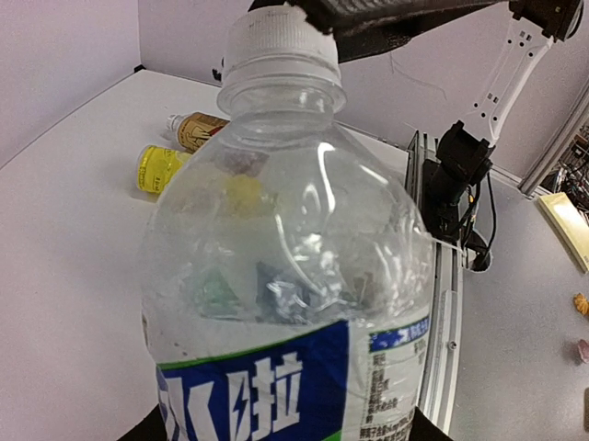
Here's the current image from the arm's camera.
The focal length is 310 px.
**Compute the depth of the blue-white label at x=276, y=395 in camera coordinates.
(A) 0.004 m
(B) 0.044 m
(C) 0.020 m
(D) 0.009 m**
(B) 0.044 m

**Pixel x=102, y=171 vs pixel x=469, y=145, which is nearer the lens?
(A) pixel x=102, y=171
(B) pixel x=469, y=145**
(B) pixel x=469, y=145

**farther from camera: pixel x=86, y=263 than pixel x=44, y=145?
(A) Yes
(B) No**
(B) No

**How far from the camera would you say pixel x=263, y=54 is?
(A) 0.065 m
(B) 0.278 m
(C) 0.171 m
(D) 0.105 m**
(A) 0.065 m

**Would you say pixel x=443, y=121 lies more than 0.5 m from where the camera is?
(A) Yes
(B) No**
(A) Yes

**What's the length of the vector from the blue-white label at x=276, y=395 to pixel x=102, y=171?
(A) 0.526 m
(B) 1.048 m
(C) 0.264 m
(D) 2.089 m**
(A) 0.526 m

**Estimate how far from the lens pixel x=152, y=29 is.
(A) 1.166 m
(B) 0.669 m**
(B) 0.669 m

